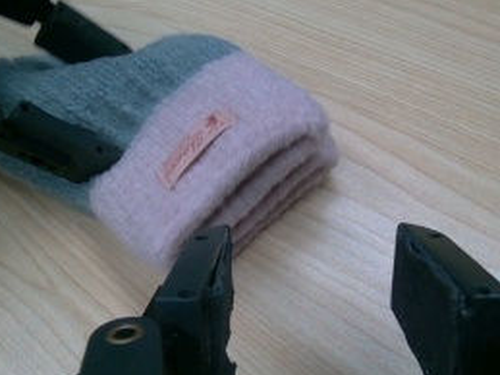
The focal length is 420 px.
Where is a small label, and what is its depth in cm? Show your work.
Location: (219, 120)
Edges: (161, 181), (227, 113)
Span in the image = √((227 - 161)² + (181 - 113)²) = 95 px
Physical span ≈ 3.2 cm
Distance from the camera = focal length × physical span / span in the image = 420 × 3.2 / 95 = 14.1 cm
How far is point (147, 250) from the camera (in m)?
0.131
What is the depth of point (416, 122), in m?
0.187
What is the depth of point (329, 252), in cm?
16.1
